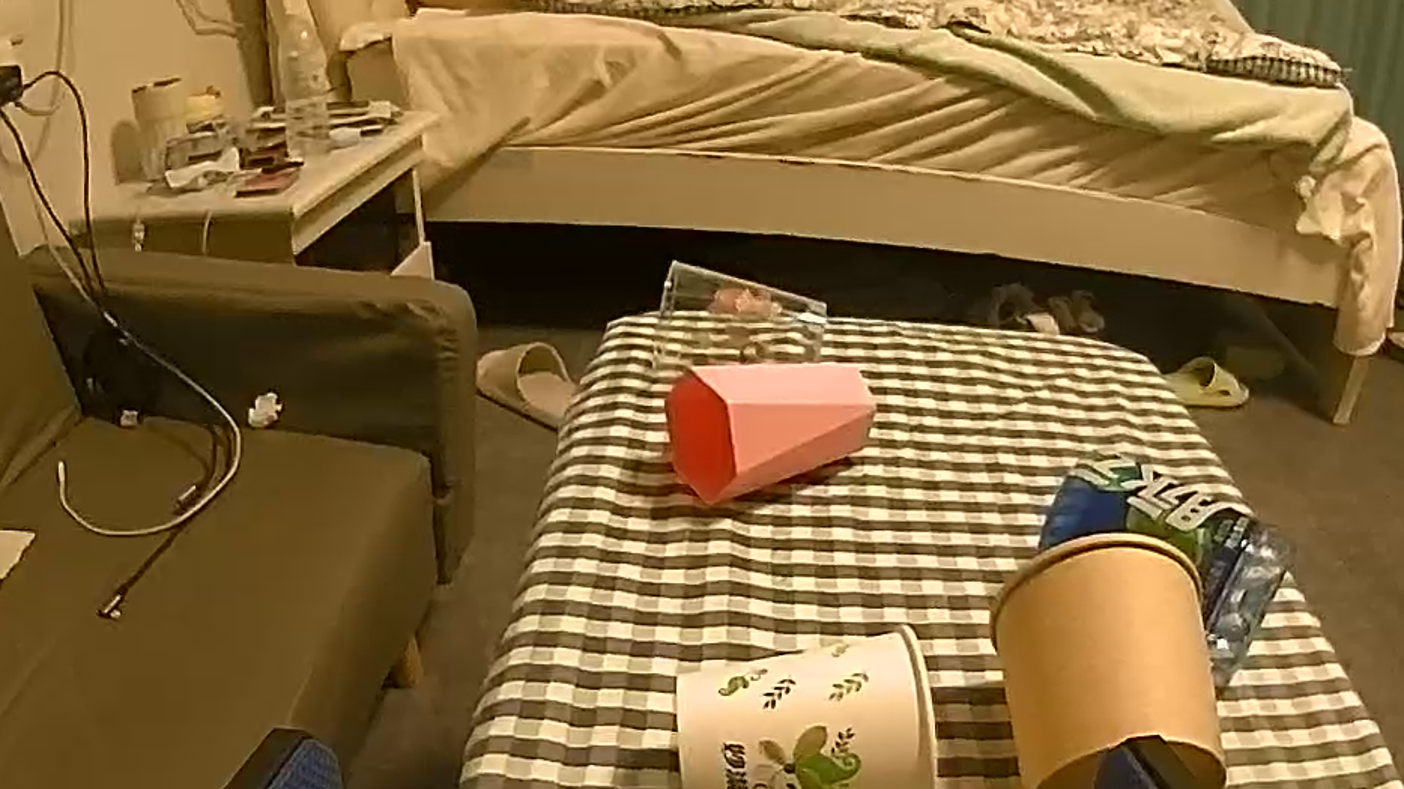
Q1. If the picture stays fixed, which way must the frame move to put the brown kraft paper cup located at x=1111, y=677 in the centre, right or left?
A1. Right

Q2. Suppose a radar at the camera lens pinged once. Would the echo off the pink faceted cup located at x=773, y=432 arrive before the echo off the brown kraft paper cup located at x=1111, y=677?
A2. No

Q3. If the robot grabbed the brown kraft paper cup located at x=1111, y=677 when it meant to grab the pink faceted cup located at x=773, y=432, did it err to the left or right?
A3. Right

